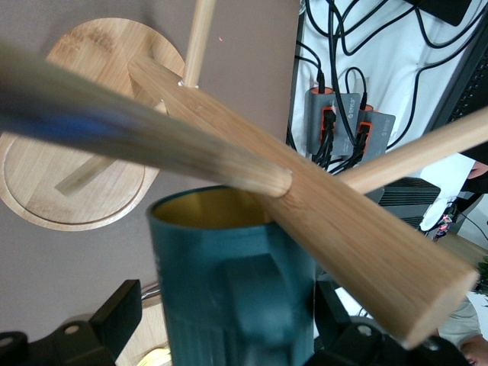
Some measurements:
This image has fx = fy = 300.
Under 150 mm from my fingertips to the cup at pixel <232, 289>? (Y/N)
Y
